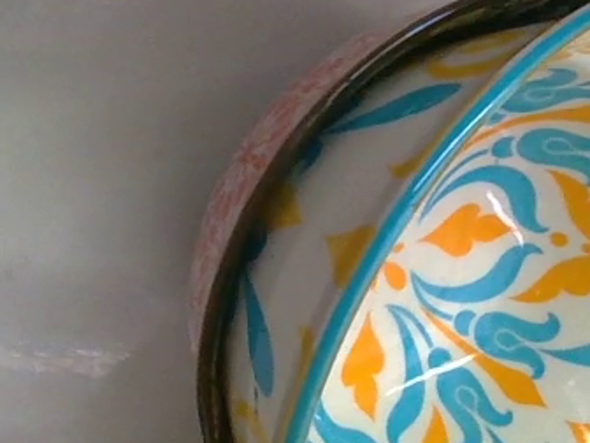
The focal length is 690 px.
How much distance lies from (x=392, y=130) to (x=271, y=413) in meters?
0.038

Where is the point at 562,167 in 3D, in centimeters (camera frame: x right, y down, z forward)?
(5.8, -1.2, 15.3)

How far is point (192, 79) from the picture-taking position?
14.6 centimetres

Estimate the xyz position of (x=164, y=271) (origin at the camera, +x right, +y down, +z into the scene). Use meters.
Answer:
(-0.030, 0.012, 0.157)

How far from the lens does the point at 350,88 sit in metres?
0.098

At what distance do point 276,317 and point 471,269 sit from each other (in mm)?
91

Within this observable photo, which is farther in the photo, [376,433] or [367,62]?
[376,433]

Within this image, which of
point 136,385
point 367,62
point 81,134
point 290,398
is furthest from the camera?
point 136,385

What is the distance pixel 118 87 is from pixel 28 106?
1.8cm

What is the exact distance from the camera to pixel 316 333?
0.077 metres

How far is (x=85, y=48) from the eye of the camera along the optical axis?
0.440 feet

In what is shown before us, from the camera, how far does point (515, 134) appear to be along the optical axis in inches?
5.96

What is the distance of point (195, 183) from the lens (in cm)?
15.4

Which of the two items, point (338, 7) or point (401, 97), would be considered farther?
point (338, 7)

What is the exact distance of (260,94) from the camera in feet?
0.503

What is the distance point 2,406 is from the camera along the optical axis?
0.493ft

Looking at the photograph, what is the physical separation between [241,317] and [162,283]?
0.066 m

